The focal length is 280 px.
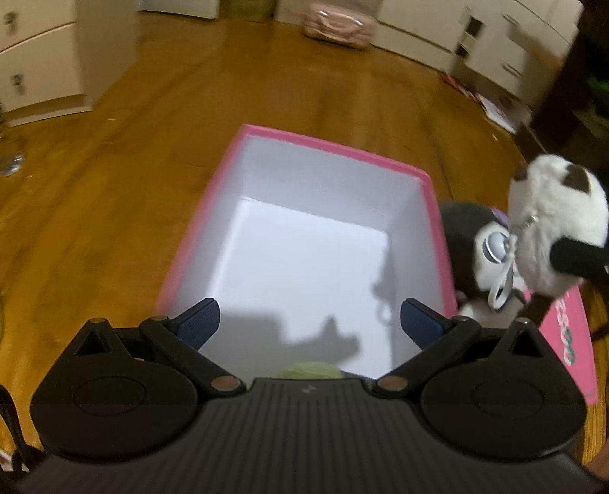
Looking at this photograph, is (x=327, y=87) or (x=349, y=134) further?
(x=327, y=87)

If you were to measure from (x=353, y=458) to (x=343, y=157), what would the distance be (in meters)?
0.279

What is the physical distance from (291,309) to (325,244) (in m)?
0.092

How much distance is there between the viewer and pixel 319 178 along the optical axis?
0.315 meters

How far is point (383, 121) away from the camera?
1.864 ft

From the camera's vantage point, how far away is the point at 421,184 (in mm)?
287

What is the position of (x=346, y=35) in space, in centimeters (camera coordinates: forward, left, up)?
(85.6, -14.1, 74.6)

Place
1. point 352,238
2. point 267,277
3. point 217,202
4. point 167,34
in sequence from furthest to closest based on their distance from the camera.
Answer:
1. point 167,34
2. point 352,238
3. point 267,277
4. point 217,202

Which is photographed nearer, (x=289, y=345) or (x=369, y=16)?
(x=289, y=345)

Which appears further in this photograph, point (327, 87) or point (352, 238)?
point (327, 87)

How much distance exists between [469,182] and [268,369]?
1.682 ft

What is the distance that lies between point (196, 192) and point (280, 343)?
21.9cm

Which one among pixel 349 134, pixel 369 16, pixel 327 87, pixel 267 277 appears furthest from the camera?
pixel 369 16

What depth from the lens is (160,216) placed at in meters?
0.312

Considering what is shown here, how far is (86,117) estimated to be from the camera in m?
0.396

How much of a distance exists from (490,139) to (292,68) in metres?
0.621

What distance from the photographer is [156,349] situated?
0.074 meters

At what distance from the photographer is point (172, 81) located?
515 mm

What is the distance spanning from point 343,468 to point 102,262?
12.85 inches

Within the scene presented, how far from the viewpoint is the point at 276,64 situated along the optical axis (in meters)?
0.651

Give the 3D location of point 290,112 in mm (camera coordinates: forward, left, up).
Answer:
(507, 35, 238)

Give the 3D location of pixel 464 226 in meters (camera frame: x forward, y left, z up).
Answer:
(0.276, -0.170, 0.010)

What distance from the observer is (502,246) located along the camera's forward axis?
9.79 inches
